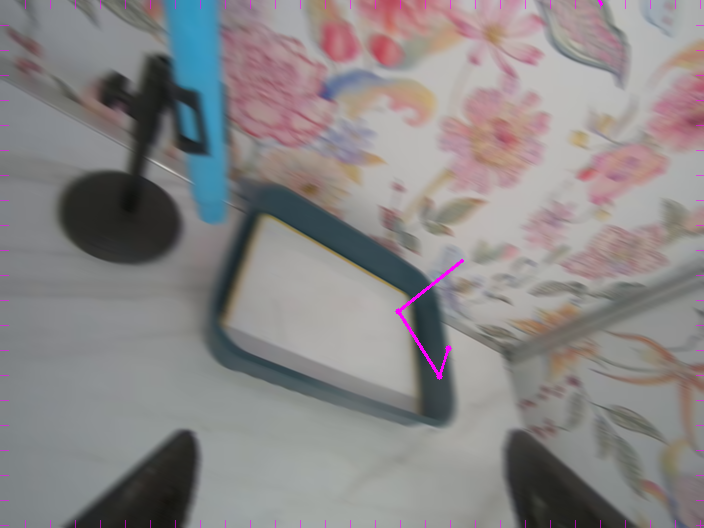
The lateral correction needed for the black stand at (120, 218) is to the left.
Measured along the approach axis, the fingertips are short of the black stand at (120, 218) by 0.273 m.
